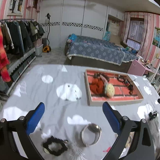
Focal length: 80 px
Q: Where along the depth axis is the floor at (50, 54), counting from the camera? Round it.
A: About 9 ft
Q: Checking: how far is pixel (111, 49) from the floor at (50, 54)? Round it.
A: About 7 ft
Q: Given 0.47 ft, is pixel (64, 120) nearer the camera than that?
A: Nope
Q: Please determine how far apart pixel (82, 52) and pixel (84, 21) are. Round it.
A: About 7 ft
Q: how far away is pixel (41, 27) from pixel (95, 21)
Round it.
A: About 8 ft
